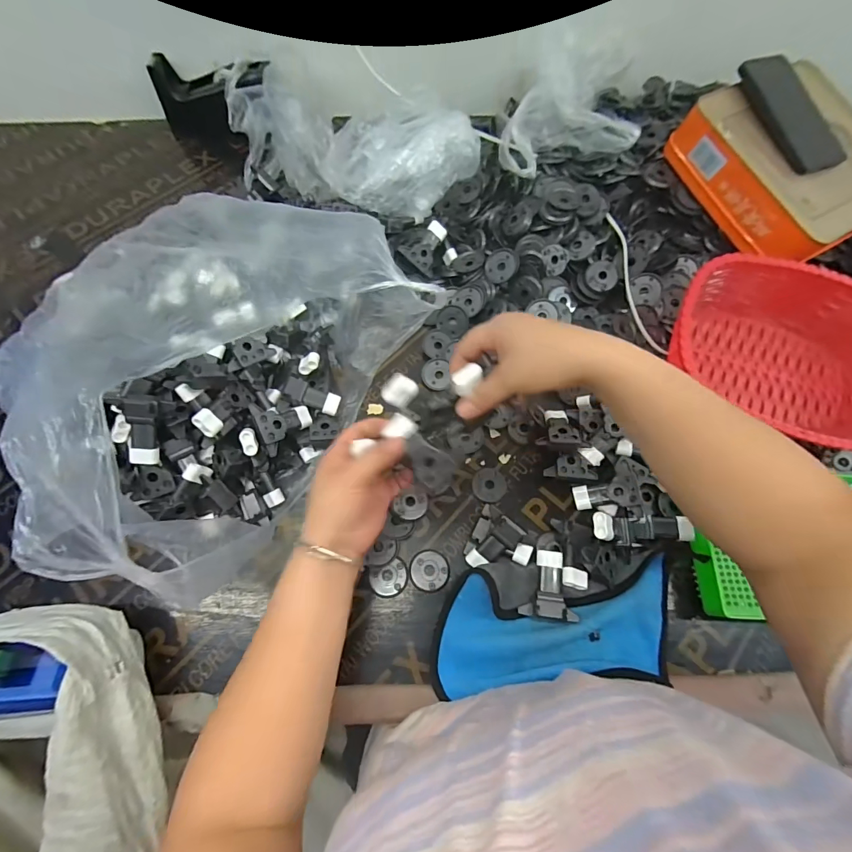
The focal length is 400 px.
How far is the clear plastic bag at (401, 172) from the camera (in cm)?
54.1
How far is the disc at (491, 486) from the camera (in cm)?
45.8
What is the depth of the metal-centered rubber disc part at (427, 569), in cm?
41.8
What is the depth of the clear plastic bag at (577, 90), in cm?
52.0
